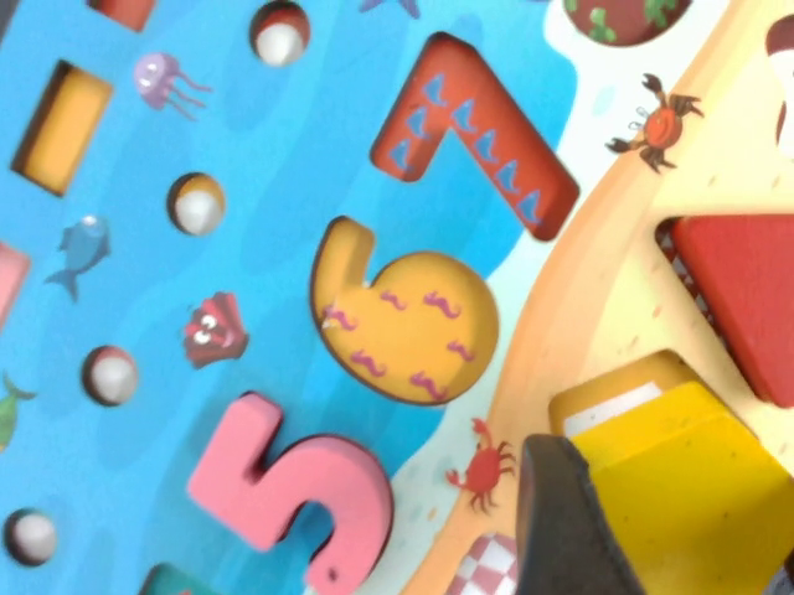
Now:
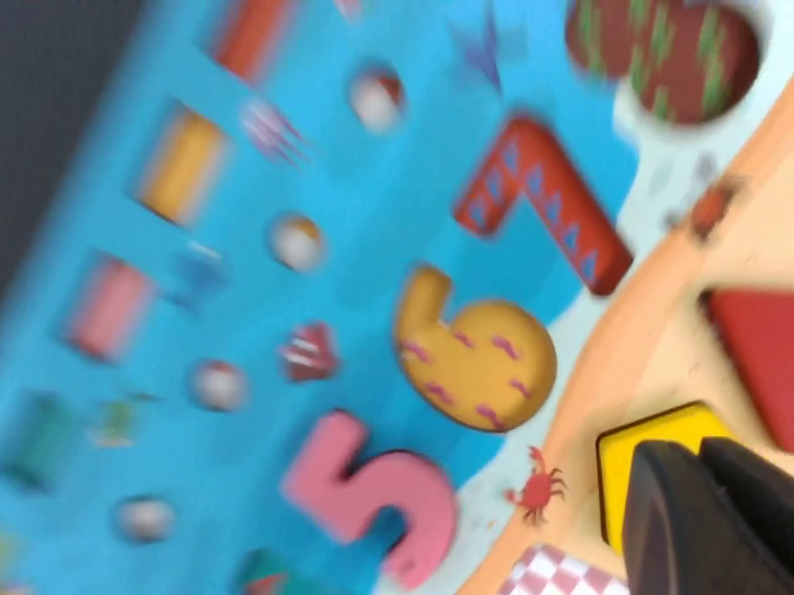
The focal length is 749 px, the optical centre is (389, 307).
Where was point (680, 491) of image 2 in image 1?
on the gripper
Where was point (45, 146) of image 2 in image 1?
out of view
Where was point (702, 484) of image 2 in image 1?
on the gripper
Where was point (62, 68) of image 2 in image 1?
out of view
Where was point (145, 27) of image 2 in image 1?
out of view
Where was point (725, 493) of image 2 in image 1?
on the gripper
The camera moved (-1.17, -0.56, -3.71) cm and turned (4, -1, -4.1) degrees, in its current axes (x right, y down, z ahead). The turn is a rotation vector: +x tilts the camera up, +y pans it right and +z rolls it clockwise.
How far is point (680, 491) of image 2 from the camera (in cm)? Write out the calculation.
In image 1: it moves with the camera, so can't triangulate
Depth ≈ 9.5 cm
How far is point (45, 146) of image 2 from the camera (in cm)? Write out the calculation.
In image 1: out of view, so can't triangulate
Depth ≈ 18.3 cm
